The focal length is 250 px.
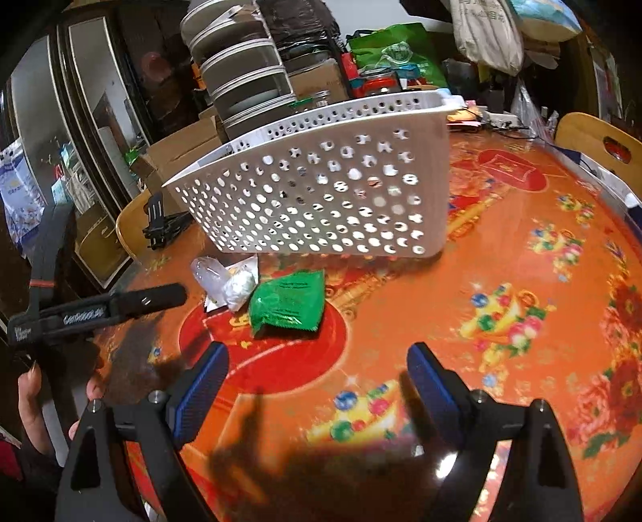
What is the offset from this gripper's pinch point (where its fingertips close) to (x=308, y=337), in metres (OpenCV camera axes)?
(-0.008, 0.009, 0.054)

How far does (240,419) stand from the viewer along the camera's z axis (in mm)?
146

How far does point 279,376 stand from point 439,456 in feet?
0.388

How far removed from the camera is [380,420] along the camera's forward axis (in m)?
0.122

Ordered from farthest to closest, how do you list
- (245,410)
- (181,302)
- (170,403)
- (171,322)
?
(171,322)
(181,302)
(245,410)
(170,403)

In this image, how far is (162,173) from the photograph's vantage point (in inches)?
17.23

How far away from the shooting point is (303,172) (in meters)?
0.161

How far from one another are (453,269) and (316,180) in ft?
0.423

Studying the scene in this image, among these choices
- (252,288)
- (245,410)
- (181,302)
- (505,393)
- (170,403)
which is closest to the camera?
(170,403)

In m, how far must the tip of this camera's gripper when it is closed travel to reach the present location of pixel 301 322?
0.046

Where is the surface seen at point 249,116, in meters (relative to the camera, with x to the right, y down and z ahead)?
(-0.186, -0.433, 0.548)

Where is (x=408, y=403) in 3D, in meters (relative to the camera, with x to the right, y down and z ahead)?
(0.053, 0.074, 0.124)

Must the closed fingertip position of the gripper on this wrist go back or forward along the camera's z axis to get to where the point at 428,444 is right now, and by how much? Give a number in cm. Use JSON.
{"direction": "back", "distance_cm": 2.8}

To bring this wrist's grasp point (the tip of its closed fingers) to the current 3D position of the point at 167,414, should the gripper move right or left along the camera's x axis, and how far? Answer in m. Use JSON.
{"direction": "left", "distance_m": 0.053}

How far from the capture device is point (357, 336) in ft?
0.555

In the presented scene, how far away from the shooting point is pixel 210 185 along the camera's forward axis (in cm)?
19.9

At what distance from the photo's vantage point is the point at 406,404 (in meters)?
0.123

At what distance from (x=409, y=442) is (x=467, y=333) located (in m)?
0.080

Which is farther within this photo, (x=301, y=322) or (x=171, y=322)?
(x=171, y=322)

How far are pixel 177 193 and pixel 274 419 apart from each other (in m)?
0.245

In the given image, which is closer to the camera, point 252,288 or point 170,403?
point 170,403

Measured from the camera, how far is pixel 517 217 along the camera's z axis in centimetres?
19.4

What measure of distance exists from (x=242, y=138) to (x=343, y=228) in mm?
269

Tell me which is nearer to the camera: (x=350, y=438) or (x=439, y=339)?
(x=350, y=438)

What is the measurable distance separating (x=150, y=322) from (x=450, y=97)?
400mm

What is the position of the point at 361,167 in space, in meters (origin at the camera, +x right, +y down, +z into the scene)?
(0.027, -0.068, 0.141)

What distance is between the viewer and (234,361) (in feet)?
0.608
